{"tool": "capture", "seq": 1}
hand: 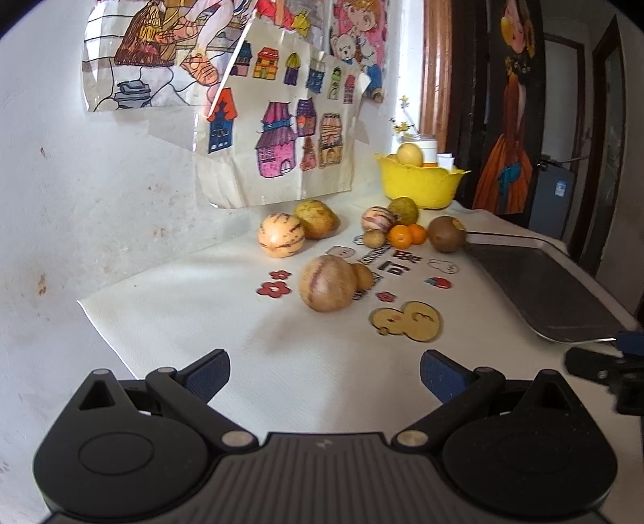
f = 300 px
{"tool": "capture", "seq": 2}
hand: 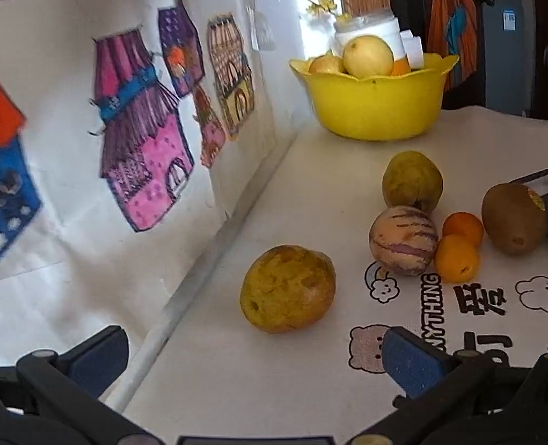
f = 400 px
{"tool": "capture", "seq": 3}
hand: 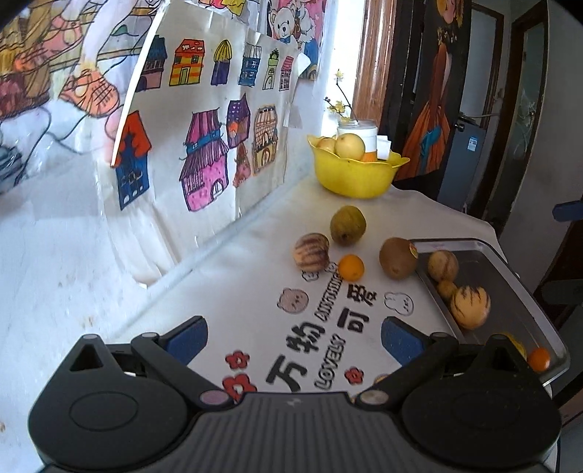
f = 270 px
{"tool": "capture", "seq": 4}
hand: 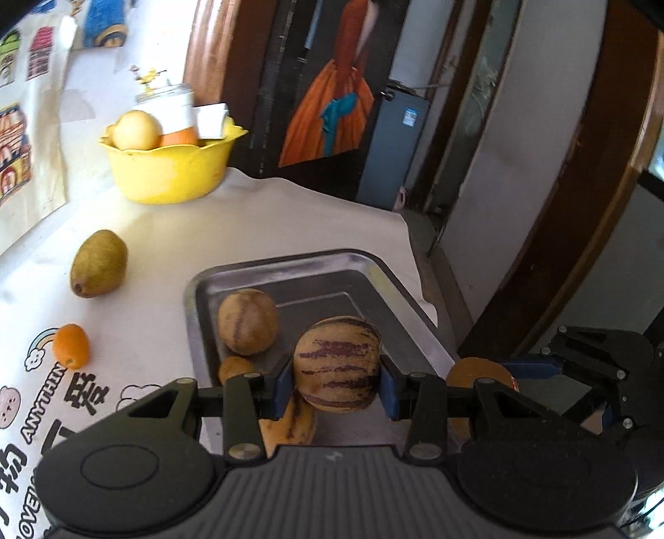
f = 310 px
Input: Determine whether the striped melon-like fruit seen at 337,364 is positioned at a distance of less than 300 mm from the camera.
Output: Yep.
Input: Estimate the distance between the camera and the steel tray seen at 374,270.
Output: 323 mm.
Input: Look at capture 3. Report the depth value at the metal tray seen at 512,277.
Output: 341 mm.
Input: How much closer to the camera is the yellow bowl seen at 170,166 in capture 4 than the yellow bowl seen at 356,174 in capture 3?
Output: 189 mm.
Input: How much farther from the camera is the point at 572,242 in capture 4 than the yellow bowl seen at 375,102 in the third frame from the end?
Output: 176 mm.
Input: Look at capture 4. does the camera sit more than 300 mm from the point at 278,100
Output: Yep.
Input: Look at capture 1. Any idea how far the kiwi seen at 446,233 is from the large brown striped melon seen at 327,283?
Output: 223 mm.
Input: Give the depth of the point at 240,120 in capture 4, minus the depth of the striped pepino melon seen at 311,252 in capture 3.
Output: 234 mm.
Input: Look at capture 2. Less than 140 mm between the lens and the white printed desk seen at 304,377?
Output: Nope.
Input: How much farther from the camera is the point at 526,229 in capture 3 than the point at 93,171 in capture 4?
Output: 747 mm.
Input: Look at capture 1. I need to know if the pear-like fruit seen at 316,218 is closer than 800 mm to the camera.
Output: Yep.
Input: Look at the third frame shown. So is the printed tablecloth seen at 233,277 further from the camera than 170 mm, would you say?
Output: Yep.
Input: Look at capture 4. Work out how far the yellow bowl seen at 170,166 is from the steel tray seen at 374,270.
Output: 267 mm.
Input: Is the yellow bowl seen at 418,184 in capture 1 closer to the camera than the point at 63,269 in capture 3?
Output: Nope.
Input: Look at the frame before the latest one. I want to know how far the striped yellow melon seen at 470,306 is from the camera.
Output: 258 mm.
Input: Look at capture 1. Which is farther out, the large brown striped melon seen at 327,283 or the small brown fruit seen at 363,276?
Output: The small brown fruit.
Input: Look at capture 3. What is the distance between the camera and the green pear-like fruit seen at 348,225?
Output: 380 mm.
